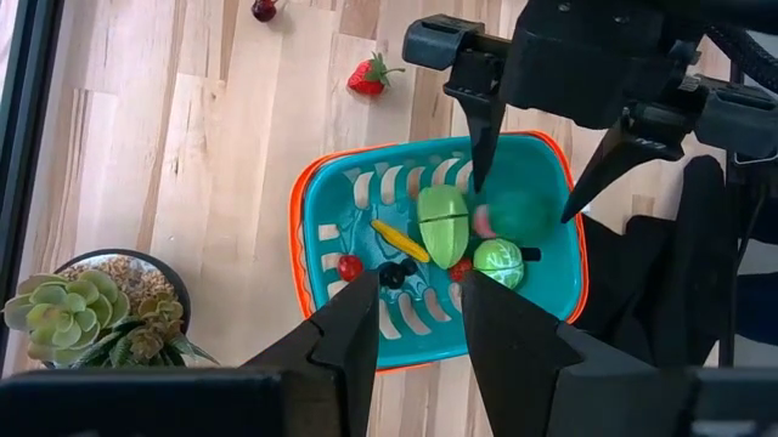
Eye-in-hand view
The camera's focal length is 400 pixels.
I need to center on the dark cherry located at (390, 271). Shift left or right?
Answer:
left
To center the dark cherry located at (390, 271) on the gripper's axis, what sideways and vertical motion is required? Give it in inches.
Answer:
left: 0.5 inches, then down: 4.6 inches
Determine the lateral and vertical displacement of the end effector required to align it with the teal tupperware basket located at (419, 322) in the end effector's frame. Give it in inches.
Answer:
right: 0.6 inches, then down: 6.1 inches
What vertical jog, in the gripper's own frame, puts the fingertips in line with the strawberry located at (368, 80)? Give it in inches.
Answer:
up: 2.1 inches
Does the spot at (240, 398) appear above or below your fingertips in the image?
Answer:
below
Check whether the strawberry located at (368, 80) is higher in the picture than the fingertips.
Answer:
yes
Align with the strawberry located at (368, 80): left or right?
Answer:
left
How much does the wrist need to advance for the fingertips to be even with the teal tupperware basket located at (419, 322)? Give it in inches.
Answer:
8.4 inches
